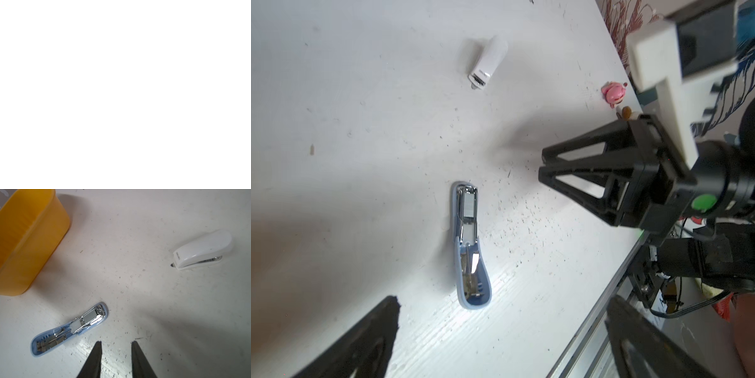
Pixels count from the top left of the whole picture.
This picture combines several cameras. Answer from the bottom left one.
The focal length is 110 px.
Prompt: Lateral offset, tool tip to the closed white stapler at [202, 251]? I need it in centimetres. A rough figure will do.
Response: right by 10

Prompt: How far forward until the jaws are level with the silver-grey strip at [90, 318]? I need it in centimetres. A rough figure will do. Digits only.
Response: 7

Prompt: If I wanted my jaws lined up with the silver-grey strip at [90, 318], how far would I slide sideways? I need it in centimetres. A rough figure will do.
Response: left by 4

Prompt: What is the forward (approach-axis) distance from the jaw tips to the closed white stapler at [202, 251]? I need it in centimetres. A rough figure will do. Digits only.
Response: 7

